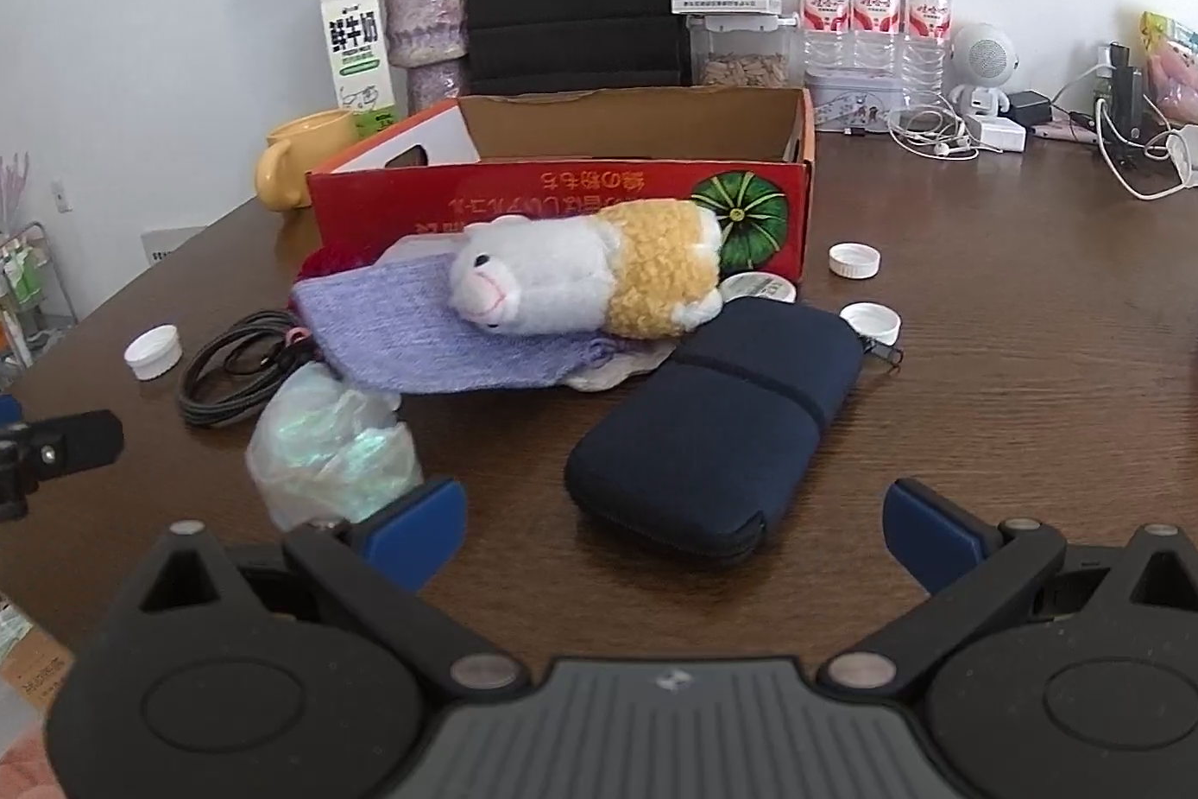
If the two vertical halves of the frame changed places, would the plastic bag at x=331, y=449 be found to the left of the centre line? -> no
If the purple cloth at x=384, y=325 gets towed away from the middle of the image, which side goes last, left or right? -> right
